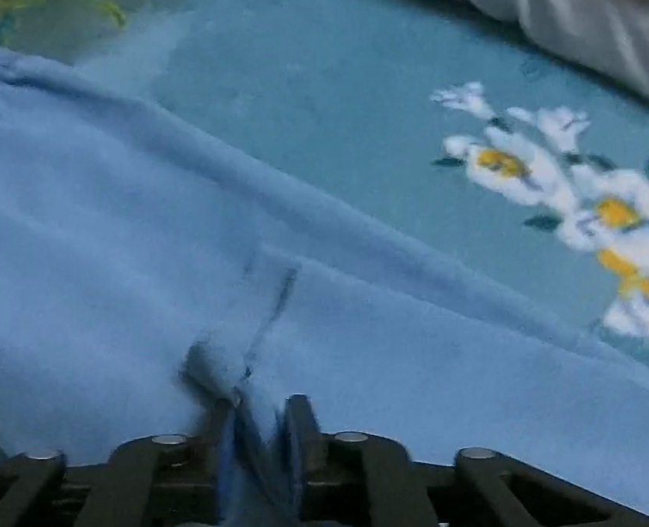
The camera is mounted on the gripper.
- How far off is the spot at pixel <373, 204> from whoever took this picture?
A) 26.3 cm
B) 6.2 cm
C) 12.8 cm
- A)
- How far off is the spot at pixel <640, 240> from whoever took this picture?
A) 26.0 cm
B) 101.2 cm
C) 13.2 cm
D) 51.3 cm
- A)
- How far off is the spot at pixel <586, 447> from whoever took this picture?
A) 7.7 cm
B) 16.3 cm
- B)
